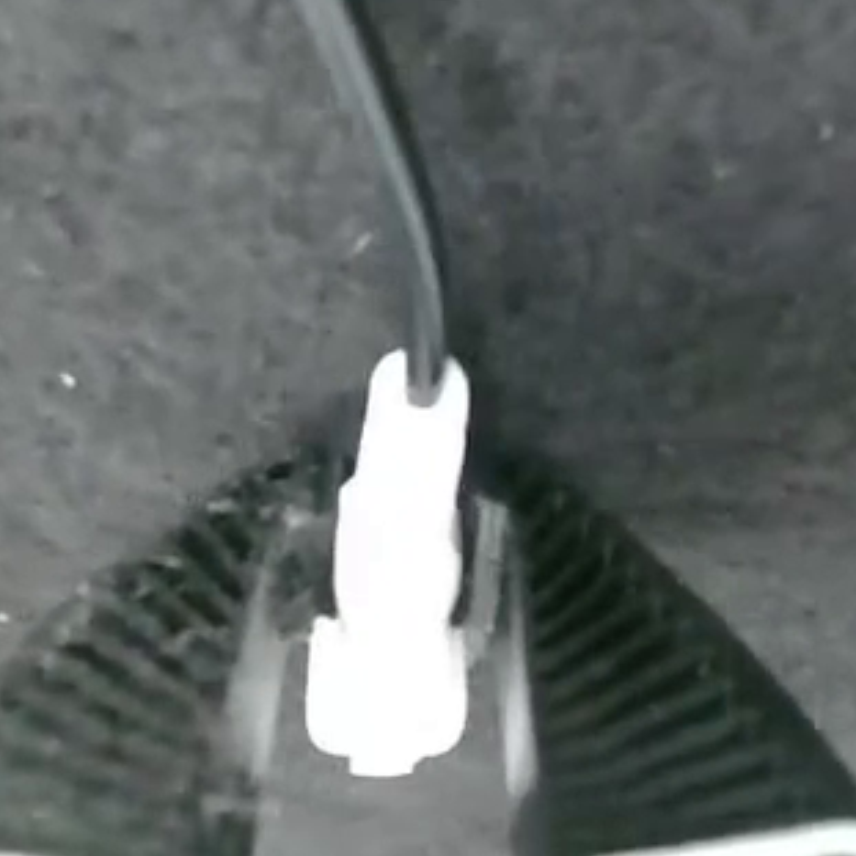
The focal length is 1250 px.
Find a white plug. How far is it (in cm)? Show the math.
Location: (386, 703)
Endpoints: (335, 563), (462, 564)
Span in the image = √((462 - 335)² + (564 - 563)²) = 127 px
Actual span ≈ 1.1 cm
Distance from the camera = focal length · actual span / span in the image = 1250 · 1.1 / 127 = 10.8 cm
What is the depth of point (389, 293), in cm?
9.8
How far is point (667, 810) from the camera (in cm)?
8.5
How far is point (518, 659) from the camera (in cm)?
10.0
